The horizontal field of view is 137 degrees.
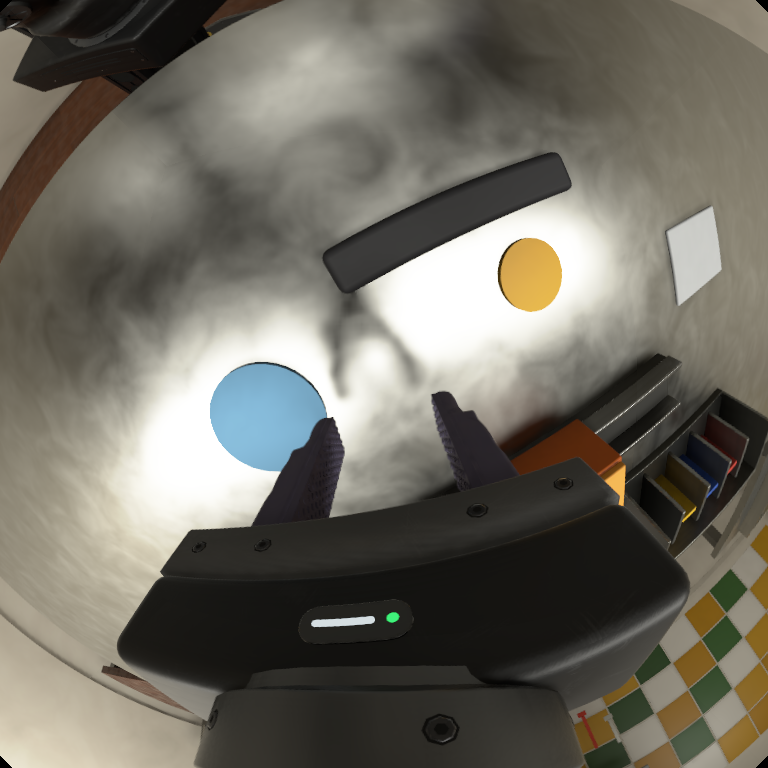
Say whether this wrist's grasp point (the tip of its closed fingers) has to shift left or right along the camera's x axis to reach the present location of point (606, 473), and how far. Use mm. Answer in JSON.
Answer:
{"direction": "right", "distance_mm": 154}

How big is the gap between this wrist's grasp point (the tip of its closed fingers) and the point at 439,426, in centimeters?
3.7

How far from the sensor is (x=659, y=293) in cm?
21.8

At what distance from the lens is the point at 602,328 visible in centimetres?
22.4

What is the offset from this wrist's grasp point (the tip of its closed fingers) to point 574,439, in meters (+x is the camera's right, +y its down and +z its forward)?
(0.148, 0.020, 0.036)

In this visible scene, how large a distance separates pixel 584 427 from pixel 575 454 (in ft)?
0.10

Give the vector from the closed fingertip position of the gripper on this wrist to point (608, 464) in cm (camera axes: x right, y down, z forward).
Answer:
(15.7, 3.4, 0.0)

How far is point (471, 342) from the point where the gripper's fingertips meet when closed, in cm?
8.4

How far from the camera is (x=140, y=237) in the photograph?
0.15 metres

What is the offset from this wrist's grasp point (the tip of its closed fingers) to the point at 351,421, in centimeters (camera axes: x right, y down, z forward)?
(-2.4, 0.3, 4.2)

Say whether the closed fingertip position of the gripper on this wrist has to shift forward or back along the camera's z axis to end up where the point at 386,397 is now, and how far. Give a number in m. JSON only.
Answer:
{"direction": "forward", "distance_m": 0.038}

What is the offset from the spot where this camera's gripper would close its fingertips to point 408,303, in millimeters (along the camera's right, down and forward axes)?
(14, -74, 14)

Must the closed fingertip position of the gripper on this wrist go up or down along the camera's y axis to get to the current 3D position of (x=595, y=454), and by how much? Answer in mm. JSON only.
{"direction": "down", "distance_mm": 29}

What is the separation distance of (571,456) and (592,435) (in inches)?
1.02

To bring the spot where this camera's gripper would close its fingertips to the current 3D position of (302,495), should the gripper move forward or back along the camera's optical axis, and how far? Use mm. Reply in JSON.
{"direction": "back", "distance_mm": 76}

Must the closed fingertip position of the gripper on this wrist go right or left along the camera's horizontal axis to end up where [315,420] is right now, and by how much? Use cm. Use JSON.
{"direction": "left", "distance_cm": 4.8}

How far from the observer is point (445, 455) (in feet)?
0.82

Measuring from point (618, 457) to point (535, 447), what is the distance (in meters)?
0.07

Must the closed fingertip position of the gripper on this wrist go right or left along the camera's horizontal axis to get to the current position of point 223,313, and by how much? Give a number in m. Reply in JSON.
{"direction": "left", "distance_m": 0.104}

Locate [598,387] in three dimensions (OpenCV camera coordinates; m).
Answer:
(0.194, 0.003, 0.247)
